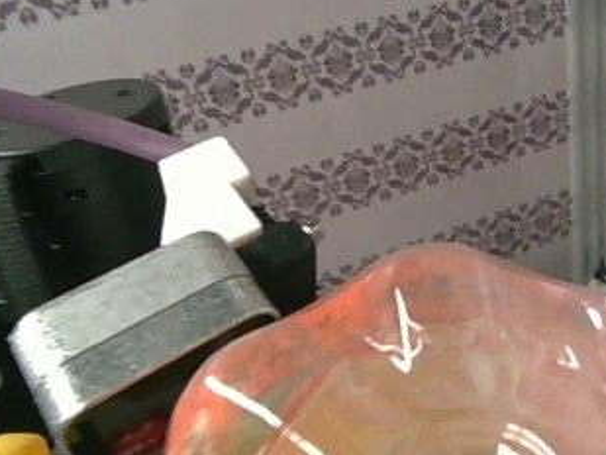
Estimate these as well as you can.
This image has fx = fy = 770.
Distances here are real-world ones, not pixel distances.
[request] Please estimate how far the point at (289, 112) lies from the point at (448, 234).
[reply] 25.8 centimeters
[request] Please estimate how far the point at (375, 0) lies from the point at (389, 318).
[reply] 72.2 centimeters
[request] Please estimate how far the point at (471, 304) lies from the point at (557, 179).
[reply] 90.6 centimeters
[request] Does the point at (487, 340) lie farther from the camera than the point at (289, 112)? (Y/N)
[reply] N
